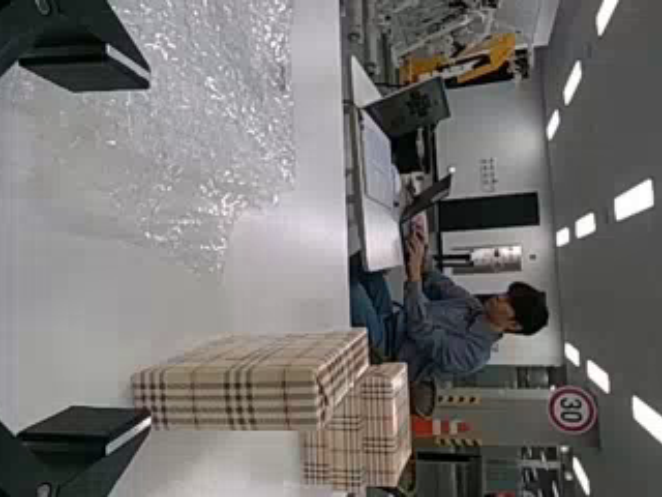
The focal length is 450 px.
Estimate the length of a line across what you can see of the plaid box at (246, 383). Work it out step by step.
Physical size: about 12.1 cm
Edge pixels: (133, 390), (358, 378)
Size in pixels = sqrt((358 - 133)^2 + (390 - 378)^2) = 225 px
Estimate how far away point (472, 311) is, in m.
1.97
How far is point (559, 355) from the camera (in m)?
7.20
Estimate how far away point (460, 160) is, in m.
7.64
